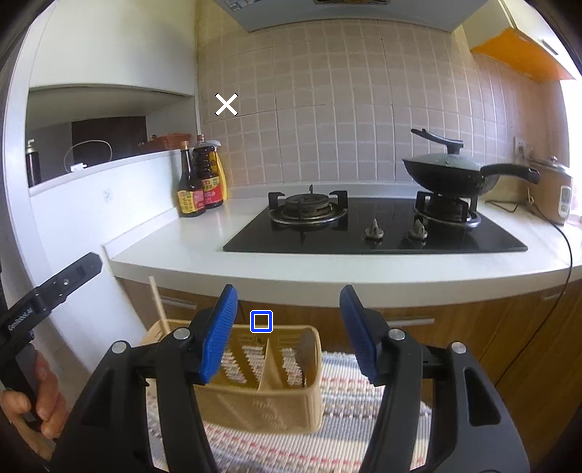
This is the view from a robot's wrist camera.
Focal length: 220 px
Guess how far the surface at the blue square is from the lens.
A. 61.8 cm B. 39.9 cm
B
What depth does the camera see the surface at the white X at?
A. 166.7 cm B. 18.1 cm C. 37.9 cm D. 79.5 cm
D
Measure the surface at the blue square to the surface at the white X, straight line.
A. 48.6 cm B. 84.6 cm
B
